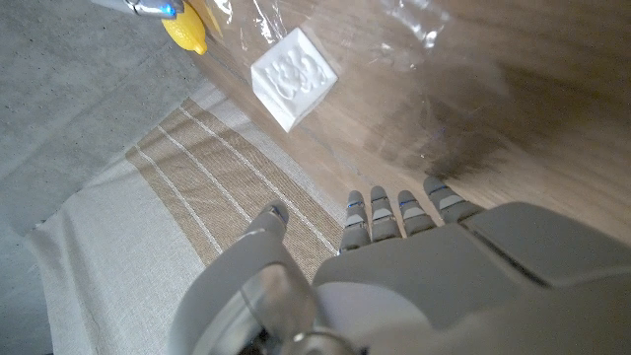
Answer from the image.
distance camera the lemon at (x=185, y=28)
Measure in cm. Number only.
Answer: 36.4
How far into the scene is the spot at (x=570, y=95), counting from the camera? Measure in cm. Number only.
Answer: 8.2
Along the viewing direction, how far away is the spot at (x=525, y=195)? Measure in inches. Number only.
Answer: 5.1
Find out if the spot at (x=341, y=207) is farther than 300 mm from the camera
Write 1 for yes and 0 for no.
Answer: 1
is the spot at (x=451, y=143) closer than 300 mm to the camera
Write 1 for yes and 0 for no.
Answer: 1
